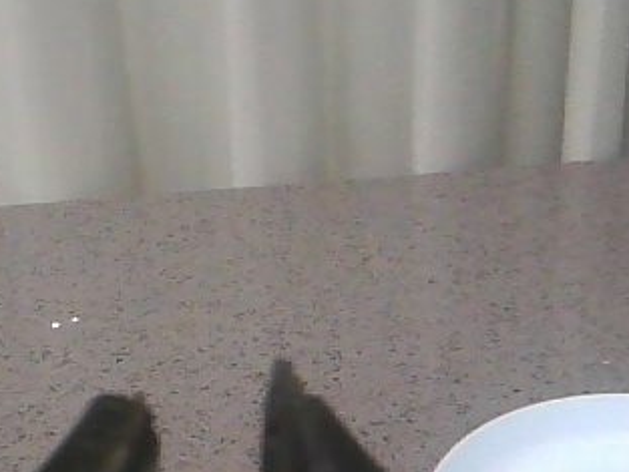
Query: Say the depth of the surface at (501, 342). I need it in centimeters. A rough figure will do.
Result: 53cm.
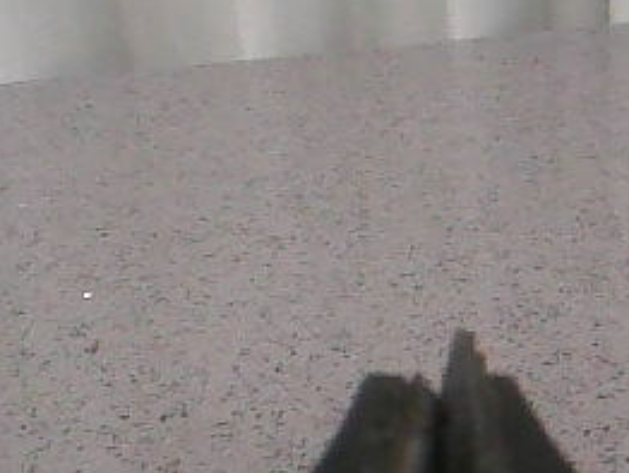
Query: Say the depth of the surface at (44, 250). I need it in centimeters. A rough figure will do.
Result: 54cm.
